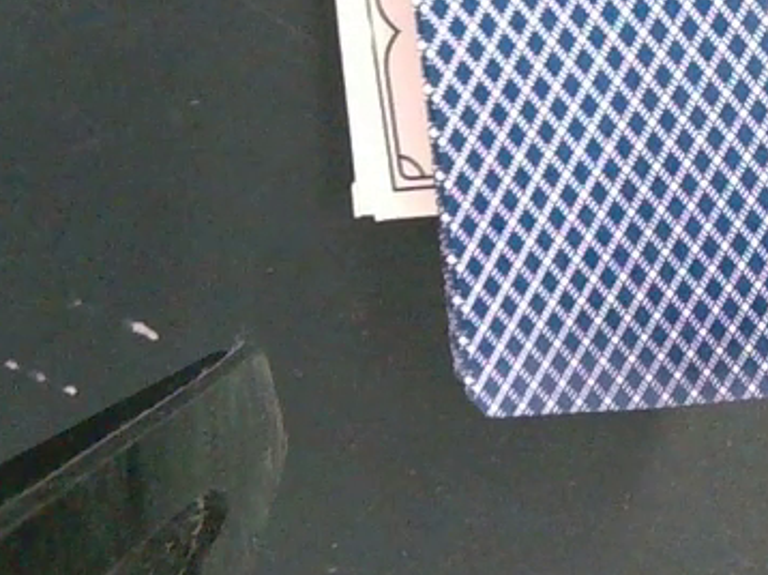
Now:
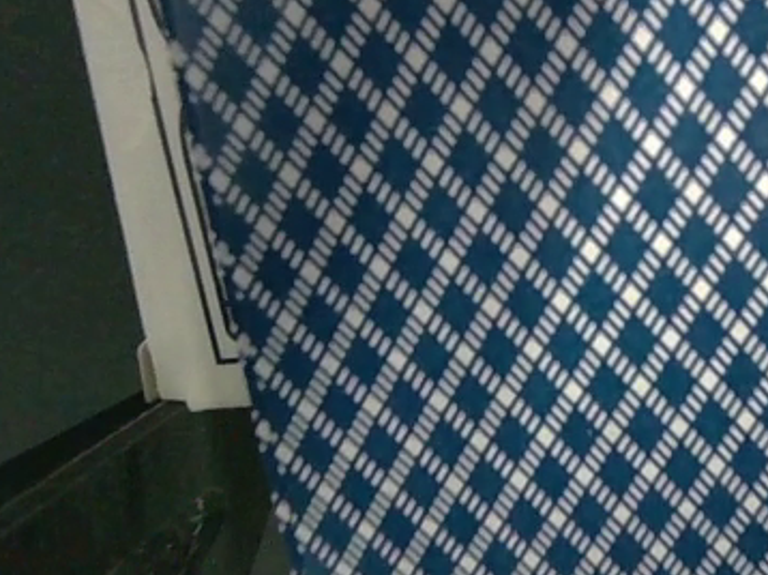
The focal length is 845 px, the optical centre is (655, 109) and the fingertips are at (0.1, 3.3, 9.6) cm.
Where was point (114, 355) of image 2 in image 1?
[327, 199]
